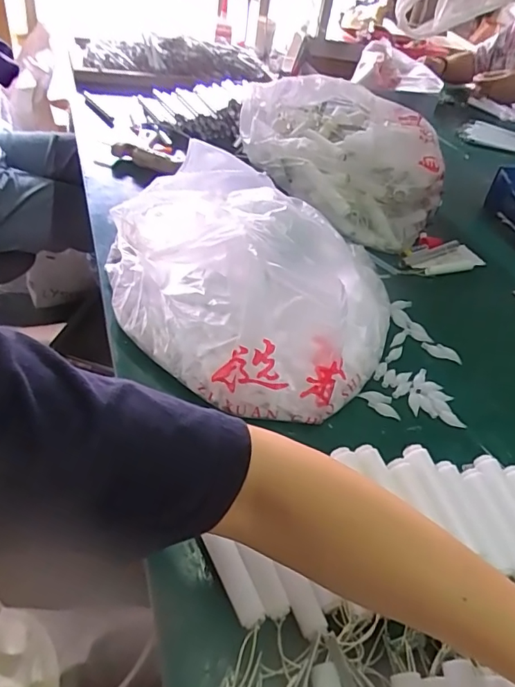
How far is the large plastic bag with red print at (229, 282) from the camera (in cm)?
51.4
